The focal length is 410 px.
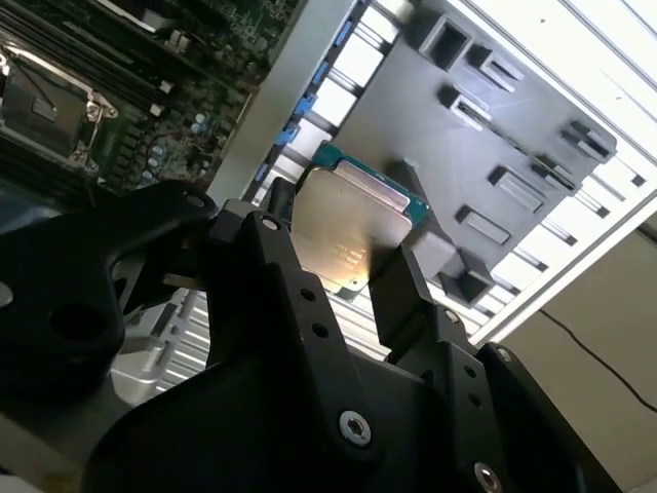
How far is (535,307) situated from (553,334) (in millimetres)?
1302

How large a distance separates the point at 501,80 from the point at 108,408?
13.34 inches

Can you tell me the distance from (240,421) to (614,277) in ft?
5.573

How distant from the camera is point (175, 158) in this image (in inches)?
13.82

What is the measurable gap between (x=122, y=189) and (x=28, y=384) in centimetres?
35.2

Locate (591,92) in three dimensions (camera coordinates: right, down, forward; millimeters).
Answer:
(228, -132, 347)

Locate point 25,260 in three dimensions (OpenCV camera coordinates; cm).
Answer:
(-4.9, 0.2, 6.5)

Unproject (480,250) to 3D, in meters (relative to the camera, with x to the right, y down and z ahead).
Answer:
(0.158, 0.004, 0.419)

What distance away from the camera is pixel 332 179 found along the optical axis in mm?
134

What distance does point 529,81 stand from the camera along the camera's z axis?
33.4 centimetres

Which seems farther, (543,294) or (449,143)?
(543,294)

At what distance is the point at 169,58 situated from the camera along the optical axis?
0.308m

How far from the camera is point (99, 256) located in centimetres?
7.4

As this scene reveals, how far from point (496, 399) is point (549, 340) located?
173.3cm

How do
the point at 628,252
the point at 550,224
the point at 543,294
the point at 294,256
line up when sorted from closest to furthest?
the point at 294,256
the point at 550,224
the point at 543,294
the point at 628,252

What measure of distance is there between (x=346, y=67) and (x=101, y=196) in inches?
9.80

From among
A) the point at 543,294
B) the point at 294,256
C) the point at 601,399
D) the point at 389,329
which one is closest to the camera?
the point at 294,256

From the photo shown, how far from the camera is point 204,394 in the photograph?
0.214 feet

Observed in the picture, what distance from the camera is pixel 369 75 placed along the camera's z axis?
33.7 cm

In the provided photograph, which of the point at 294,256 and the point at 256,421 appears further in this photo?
the point at 294,256

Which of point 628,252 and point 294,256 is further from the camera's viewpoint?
point 628,252

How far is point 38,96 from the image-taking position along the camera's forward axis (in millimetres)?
323

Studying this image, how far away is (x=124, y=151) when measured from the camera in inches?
13.44
